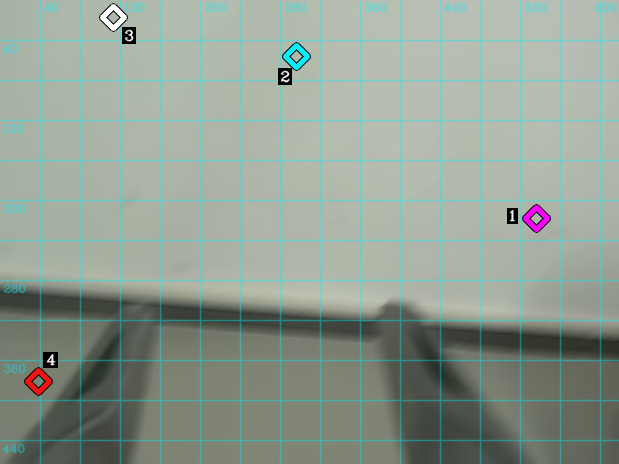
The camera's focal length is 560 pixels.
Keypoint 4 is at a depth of 67.7 cm.
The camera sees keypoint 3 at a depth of 60.4 cm.
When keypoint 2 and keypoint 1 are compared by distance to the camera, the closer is keypoint 2.
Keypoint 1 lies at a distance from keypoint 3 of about 58.9 cm.
